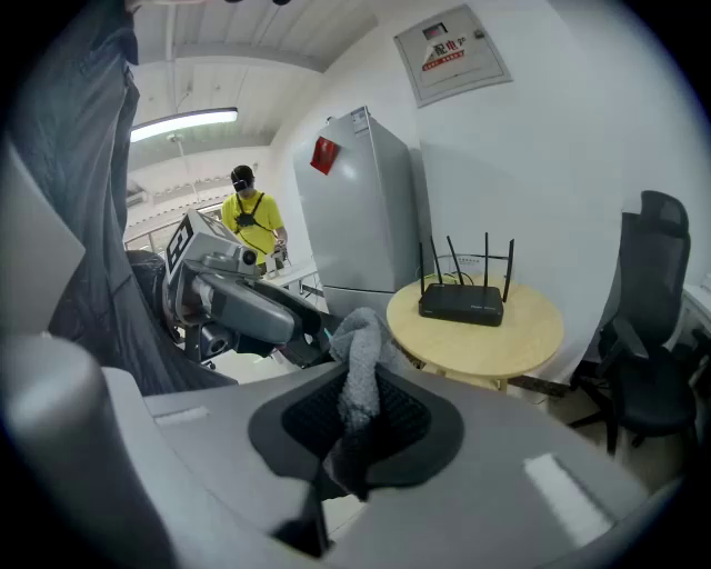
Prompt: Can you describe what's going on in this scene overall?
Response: A robot gripper is holding a fuzzy grey cloth in a white-walled room, with another robotic arm close by. Behind it are a tall fridge, a round table with a black router on it, and a black office chair. A person in a yellow shirt is standing in the background.

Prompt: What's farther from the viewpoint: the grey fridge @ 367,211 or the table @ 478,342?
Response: the grey fridge

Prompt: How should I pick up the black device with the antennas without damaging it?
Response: Hold it by its body, not the antennas

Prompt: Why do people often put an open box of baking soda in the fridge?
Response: To absorb odours

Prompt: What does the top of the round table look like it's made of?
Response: Light wood or wood-look laminate

